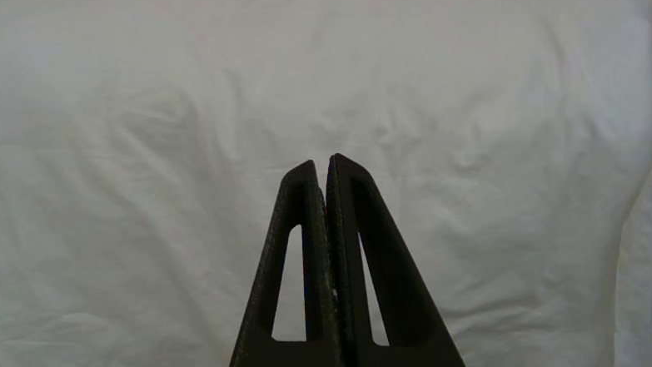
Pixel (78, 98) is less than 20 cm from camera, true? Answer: No.
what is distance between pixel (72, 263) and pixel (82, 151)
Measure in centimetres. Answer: Roughly 10.3 cm.
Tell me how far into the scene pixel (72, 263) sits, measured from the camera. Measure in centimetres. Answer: Around 46.9 cm.
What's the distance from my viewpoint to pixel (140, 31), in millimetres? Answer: I'd estimate 497 mm.
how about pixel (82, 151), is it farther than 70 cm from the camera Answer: No.
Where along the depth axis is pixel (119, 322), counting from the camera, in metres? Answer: I'd estimate 0.491 m.
